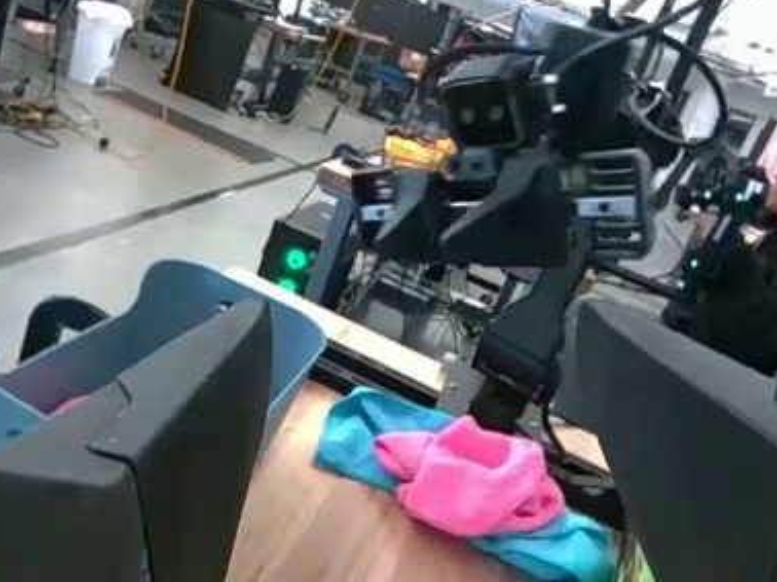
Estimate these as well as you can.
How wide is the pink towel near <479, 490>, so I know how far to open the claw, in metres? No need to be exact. Roughly 0.14m
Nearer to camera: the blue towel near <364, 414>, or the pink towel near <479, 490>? The pink towel
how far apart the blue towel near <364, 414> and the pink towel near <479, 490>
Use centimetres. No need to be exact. Roughly 16cm
